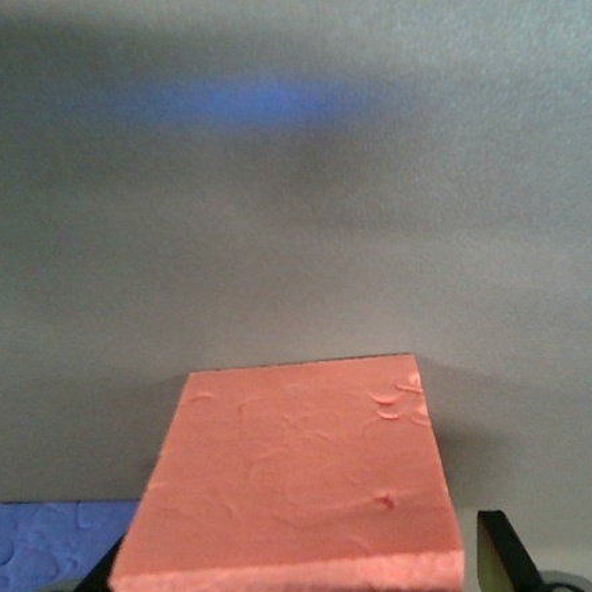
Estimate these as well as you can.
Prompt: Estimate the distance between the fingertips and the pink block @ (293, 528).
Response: 0.078 m.

